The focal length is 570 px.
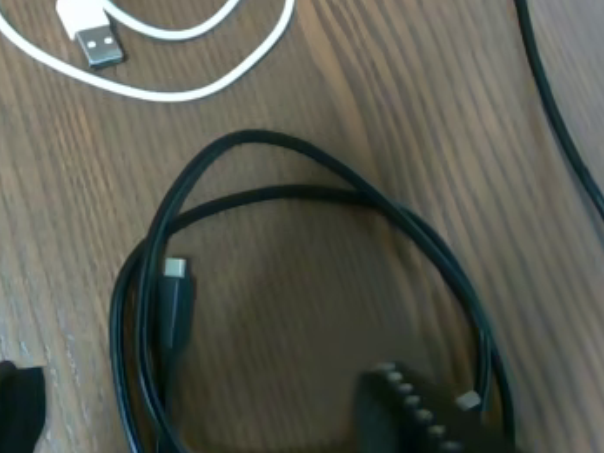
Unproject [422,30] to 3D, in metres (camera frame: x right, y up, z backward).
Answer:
(0.050, 0.083, -0.247)

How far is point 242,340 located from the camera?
0.610 feet

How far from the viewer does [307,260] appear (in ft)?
0.66

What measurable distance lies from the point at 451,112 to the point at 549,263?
7.2 cm

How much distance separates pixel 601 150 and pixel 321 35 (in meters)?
0.14

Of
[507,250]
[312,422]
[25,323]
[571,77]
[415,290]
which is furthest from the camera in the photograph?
[571,77]

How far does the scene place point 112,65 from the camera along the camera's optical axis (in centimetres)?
18.6

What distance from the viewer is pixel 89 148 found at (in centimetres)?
17.7

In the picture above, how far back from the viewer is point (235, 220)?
0.635 feet

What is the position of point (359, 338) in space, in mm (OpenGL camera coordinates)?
(19, -39, -204)

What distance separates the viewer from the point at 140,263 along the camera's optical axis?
0.17 m

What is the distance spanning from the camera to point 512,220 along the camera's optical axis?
0.24 metres

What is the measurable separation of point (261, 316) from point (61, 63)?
4.26 inches

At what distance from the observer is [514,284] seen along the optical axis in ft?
0.78

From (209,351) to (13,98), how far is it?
0.10m

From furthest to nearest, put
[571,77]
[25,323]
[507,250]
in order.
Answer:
1. [571,77]
2. [507,250]
3. [25,323]

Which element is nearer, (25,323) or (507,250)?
(25,323)

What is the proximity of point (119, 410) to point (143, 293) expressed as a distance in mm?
35

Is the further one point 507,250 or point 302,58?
point 507,250

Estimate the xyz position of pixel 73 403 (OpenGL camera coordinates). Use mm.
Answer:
(-67, -52, -160)

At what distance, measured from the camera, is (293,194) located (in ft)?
0.67

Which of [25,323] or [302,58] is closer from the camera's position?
[25,323]

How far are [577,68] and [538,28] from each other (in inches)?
1.01
